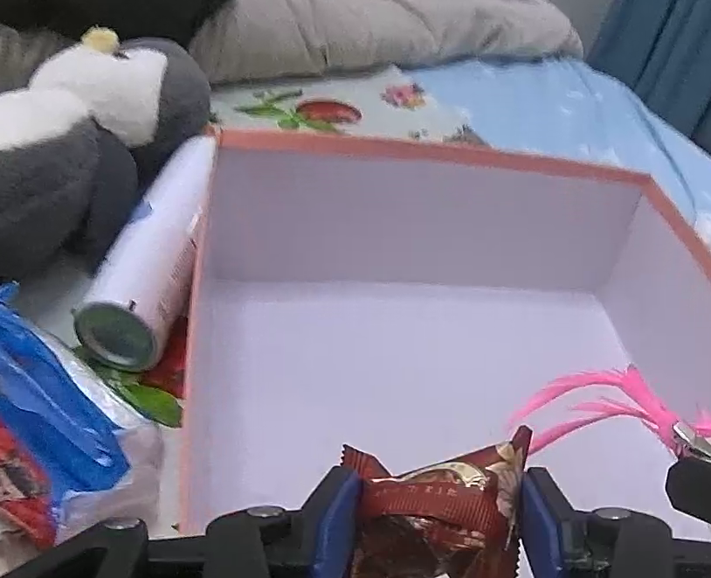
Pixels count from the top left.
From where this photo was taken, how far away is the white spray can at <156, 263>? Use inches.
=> 15.1 inches
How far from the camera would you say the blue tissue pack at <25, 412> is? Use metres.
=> 0.295 metres
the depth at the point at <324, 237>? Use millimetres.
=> 437 millimetres
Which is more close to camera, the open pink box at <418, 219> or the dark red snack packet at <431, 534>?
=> The dark red snack packet
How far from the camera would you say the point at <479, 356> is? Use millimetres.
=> 432 millimetres
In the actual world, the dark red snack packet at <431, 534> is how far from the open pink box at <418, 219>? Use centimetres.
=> 32.5 centimetres
